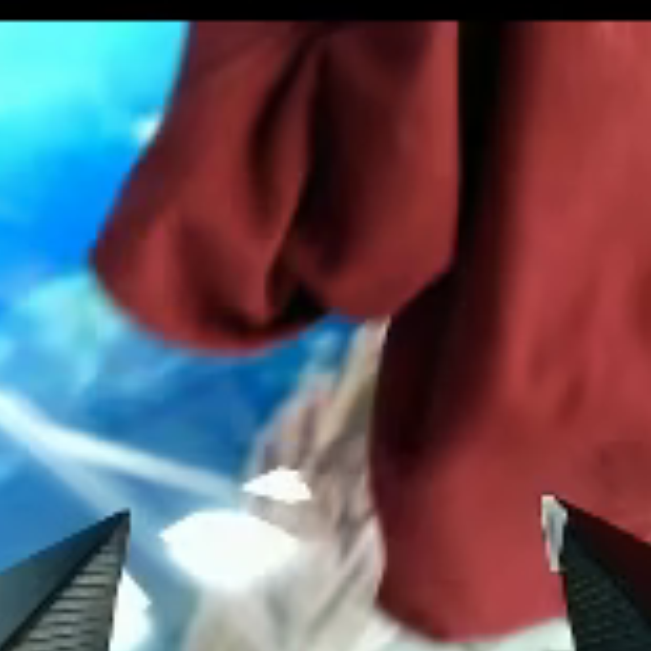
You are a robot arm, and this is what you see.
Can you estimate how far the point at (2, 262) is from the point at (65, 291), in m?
0.017 metres.
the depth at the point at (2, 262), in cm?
22.0 centimetres.
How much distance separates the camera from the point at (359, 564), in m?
0.320 metres.
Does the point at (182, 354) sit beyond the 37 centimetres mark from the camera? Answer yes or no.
No.
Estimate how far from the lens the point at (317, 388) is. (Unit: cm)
28.7 centimetres.
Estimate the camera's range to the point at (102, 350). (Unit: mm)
242 millimetres.
